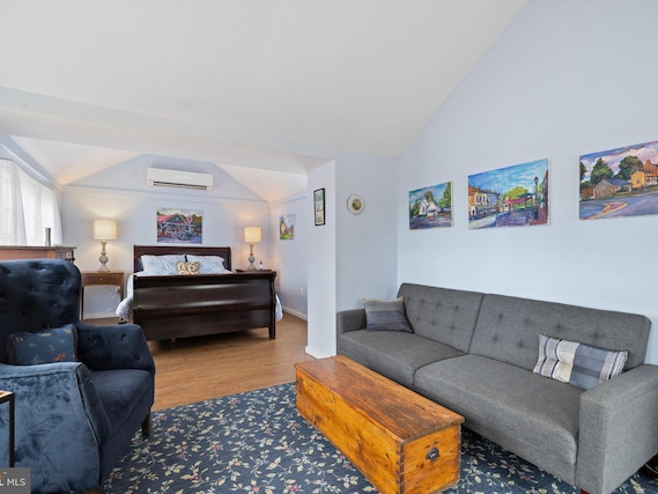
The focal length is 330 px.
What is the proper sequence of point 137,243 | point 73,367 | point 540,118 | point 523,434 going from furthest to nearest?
point 137,243
point 540,118
point 523,434
point 73,367

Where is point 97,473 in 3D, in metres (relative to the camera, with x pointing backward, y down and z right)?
(-1.37, 0.95, -0.97)

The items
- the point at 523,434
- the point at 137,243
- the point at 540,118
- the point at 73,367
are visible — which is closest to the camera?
the point at 73,367

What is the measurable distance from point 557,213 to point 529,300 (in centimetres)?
63

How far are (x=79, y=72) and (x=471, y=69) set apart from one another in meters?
2.99

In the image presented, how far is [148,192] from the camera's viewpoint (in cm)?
572

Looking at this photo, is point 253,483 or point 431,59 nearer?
point 253,483

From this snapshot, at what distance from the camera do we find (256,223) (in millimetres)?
6696

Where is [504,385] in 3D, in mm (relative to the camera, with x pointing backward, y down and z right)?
(-1892, 772, 975)

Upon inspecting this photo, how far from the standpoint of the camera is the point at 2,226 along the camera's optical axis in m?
3.00

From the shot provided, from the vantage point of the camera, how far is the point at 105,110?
242cm

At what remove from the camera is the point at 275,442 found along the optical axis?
2.03 m

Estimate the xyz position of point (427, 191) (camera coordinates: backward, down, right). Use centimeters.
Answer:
(-334, -55, 97)

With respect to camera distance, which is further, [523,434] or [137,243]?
[137,243]

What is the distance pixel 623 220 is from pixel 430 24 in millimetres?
1827

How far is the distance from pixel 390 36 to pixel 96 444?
2973 mm

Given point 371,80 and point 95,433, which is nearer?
point 95,433

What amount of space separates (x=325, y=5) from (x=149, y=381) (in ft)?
8.53

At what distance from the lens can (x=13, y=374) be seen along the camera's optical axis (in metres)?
1.35

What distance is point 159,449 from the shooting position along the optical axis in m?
1.95

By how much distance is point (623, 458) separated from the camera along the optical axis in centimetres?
152

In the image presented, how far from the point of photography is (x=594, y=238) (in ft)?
7.07

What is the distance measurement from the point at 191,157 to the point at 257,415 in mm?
2518
